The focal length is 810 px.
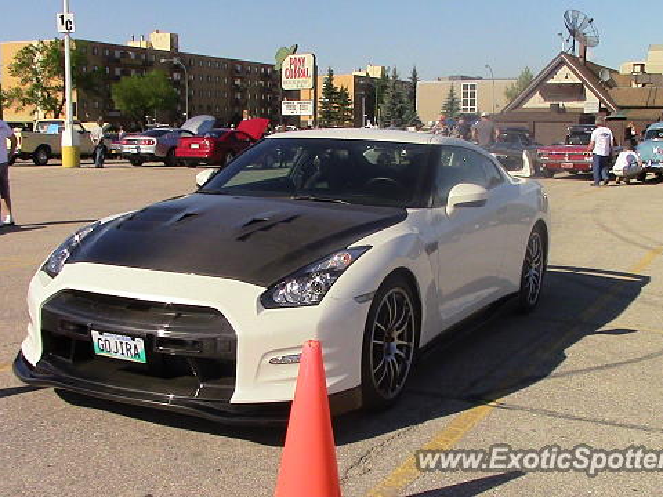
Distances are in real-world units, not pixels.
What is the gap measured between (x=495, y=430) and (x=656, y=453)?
75 centimetres

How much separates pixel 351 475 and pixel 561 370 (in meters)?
2.13

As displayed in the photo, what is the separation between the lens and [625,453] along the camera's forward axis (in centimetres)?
386

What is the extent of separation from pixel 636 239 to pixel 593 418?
7870mm

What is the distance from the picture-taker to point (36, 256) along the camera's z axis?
9333mm

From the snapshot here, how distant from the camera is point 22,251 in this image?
965 cm

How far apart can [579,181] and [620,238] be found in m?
12.8

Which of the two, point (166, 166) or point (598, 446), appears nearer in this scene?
point (598, 446)

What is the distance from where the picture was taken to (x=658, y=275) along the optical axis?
8668 mm

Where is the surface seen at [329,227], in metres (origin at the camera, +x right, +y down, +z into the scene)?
(-0.01, -0.12, 4.40)

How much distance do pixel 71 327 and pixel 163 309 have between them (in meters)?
0.51

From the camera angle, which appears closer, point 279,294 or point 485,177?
point 279,294

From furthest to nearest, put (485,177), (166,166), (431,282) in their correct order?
(166,166), (485,177), (431,282)

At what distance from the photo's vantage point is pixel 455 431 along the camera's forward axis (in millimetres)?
4067

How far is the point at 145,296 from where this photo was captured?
373 centimetres

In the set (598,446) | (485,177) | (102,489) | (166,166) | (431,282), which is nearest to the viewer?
(102,489)

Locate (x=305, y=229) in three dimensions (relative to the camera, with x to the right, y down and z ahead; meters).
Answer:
(-0.14, -0.10, 4.35)

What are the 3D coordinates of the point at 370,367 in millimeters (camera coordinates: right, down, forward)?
(194, 591, 3992)

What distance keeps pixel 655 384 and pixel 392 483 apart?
224 centimetres

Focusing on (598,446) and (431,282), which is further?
(431,282)

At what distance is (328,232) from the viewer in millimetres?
4306

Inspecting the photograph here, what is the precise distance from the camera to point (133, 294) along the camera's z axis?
375 centimetres

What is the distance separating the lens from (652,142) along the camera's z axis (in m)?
23.2
